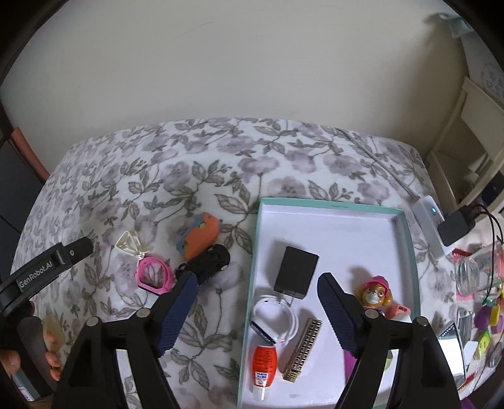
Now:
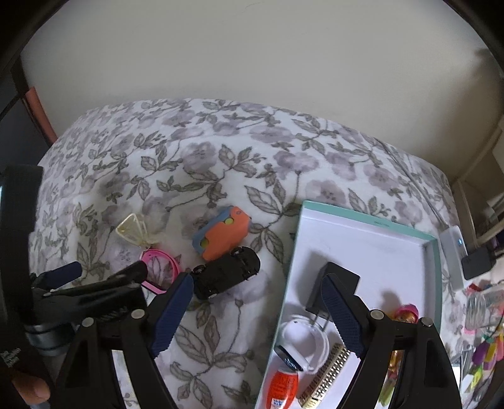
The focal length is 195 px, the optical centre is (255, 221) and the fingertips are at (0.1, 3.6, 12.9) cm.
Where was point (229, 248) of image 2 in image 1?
[204, 247]
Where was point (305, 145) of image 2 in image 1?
[266, 148]
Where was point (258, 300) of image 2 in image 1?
[234, 287]
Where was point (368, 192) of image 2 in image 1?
[328, 180]
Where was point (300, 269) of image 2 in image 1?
[266, 256]
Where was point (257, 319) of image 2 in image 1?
[236, 303]
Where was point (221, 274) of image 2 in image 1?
[199, 269]
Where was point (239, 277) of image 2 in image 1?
[214, 269]
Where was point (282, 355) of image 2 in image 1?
[257, 331]
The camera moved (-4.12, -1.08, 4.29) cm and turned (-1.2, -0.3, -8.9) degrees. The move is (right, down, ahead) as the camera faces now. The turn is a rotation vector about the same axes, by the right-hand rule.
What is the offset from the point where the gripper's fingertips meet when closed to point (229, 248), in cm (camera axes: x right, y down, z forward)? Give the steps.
In image 1: (204, 247)
Lens distortion: small
Without the rotation = (204, 247) rotated by (1.2, 0.3, 8.9) degrees = (202, 235)
Parallax in x = 202 - 229 = -27 px
Pixels from centre = 202 - 255 = -53 px
Depth = (focal length × move right - pixels from centre × move ahead) / parallax = (195 × (-4.12) - (-53) × 4.29) / (-27) = (-803.4 - (-227.37)) / (-27) = -576.03 / (-27) = 21.3 cm
Right of the camera = (x - centre x) × depth / focal length = (229 - 255) × 21.3 / 195 = -2.8 cm
Down from the camera = (y - centre y) × depth / focal length = (248 - 221) × 21.3 / 195 = 2.9 cm
From the fingertips = (right, down, depth) - fingertips = (-2.8, 2.9, 21.3) - (0.1, 3.6, 12.9) = (-2.9, -0.7, 8.4) cm
If I closed now, would that point be between the fingertips? no
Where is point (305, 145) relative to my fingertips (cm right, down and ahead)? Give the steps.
In image 1: (266, 148)
Lens distortion: too large to triangulate
Depth by eye ≈ 31.2 cm
Right of the camera ≈ 8.7 cm
Down from the camera ≈ -13.3 cm
From the fingertips = (right, down, depth) - fingertips = (8.7, -13.3, 31.2) - (0.1, 3.6, 12.9) = (8.6, -16.9, 18.3) cm
If I closed now, would that point be between the fingertips? no
